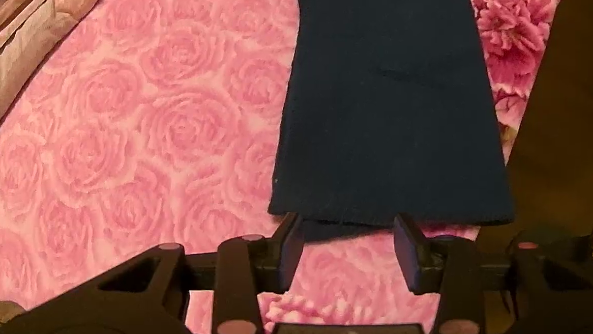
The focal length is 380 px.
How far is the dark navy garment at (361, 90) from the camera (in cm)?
51.9
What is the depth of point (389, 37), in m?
0.525
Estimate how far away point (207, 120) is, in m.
0.486
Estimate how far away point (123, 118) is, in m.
0.474
